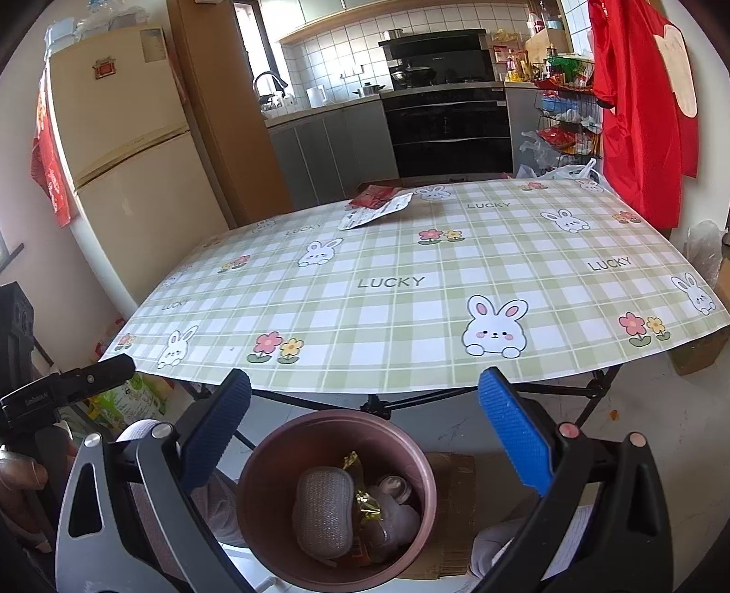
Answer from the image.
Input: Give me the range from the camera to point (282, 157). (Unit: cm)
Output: about 129.4 cm
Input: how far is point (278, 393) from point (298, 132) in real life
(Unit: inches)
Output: about 59.5 in
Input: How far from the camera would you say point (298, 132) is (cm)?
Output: about 138.0 cm
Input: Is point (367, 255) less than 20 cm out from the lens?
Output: nope
